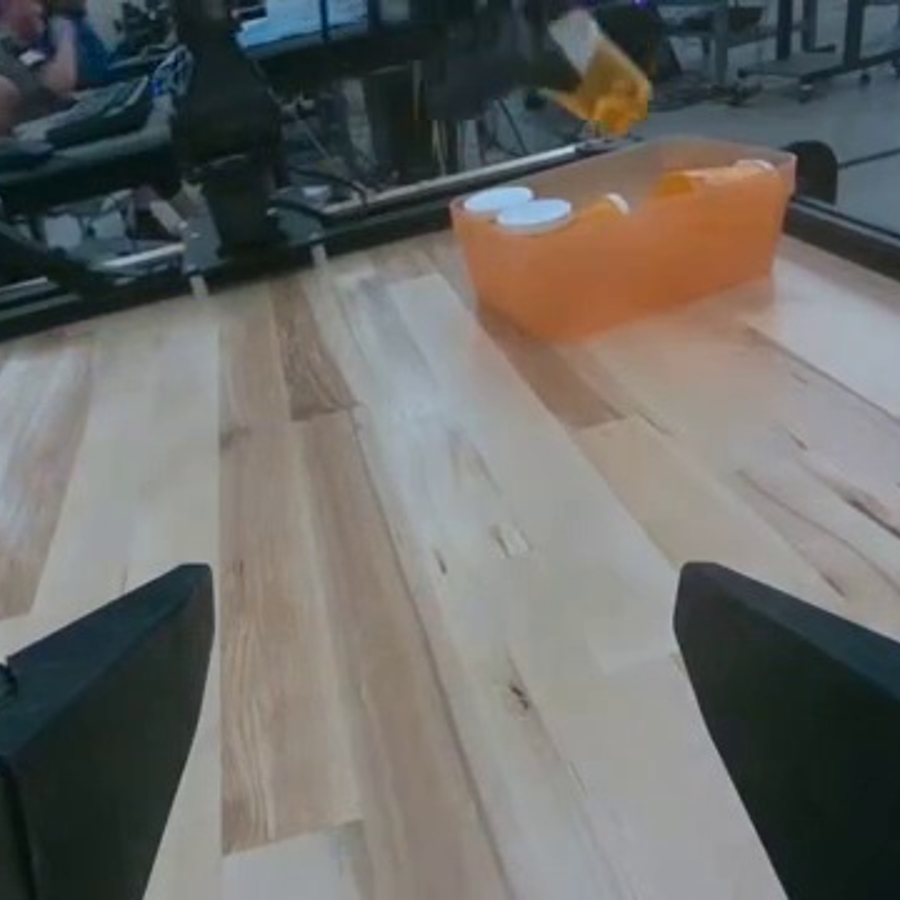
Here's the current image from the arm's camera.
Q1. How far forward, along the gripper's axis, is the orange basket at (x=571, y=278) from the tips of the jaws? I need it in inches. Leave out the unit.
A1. 15.3

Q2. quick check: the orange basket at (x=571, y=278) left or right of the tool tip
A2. right

